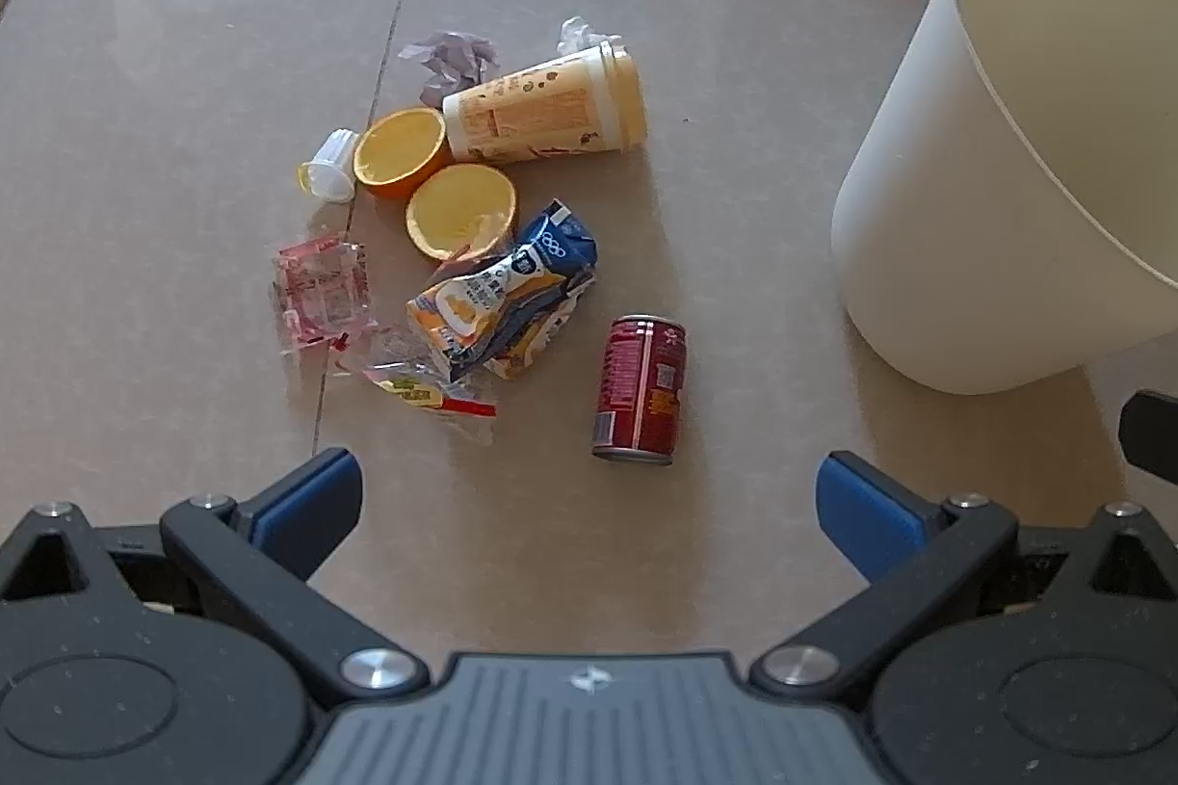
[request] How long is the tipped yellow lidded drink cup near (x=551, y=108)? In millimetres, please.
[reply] about 137 millimetres
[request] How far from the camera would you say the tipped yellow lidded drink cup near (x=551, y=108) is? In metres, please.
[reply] about 0.478 metres
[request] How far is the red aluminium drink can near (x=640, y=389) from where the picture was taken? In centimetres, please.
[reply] about 42.6 centimetres
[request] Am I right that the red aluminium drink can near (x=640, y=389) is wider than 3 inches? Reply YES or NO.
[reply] NO
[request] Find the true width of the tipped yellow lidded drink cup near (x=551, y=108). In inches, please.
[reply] about 2.5 inches
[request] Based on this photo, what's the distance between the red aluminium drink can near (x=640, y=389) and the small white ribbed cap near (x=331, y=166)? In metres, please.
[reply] about 0.272 metres
